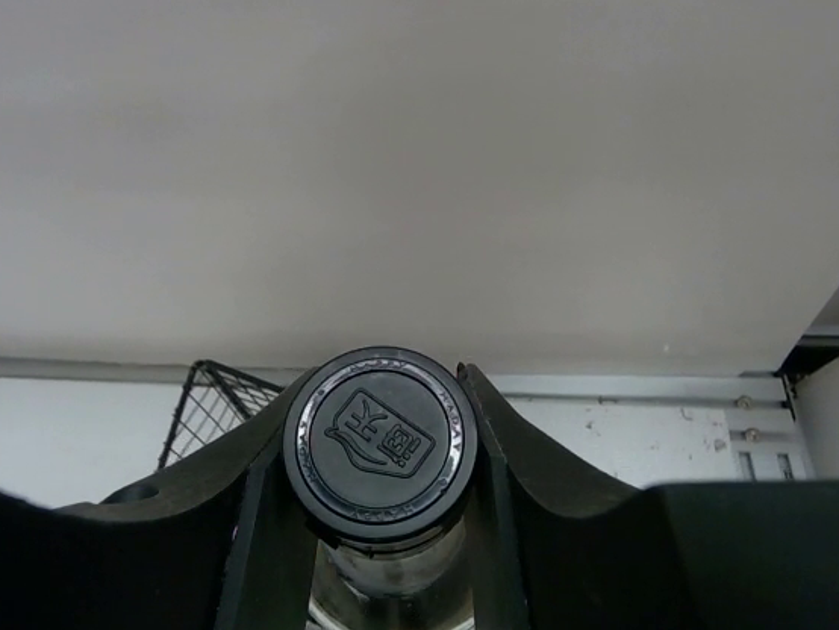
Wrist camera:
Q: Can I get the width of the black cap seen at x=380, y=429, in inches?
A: 1.2 in.
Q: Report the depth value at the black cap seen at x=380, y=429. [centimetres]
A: 9.5 cm.
